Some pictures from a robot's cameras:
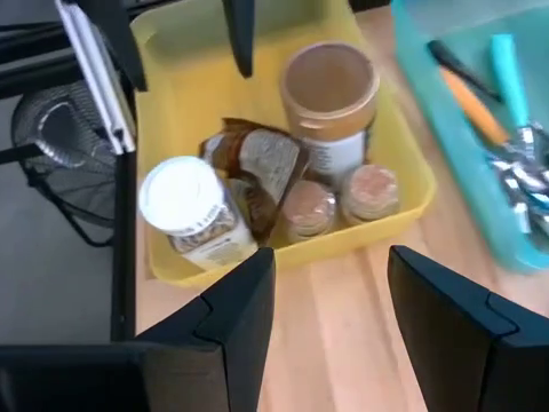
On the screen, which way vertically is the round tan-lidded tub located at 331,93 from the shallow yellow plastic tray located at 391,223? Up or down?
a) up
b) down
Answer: a
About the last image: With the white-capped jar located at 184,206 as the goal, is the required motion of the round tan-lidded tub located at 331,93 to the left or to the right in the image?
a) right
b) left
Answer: b
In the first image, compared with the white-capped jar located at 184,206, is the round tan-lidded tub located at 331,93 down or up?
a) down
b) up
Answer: b
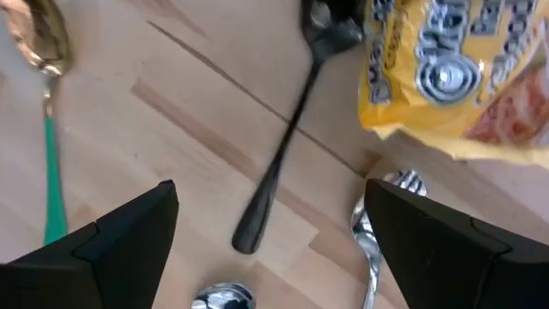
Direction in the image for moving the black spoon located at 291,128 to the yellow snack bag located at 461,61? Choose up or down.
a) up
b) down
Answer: a
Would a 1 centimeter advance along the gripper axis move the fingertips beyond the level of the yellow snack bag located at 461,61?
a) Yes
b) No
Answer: b
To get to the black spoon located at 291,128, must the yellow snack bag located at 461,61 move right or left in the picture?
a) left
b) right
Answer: a
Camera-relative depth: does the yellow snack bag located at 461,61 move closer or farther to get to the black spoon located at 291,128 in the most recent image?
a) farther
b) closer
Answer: a
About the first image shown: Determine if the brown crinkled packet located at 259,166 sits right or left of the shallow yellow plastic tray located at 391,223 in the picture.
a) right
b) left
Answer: b
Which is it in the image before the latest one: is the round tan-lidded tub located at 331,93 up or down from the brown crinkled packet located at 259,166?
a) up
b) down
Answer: a
